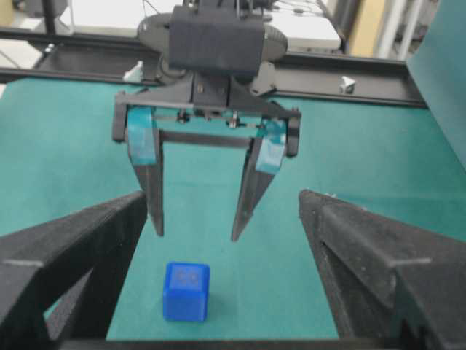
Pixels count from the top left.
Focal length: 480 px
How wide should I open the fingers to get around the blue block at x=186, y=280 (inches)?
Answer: Around 1.5 inches across.
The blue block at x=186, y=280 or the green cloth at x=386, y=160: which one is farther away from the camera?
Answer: The green cloth is the farther one.
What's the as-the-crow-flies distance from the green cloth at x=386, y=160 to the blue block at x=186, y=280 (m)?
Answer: About 0.370 meters apart.
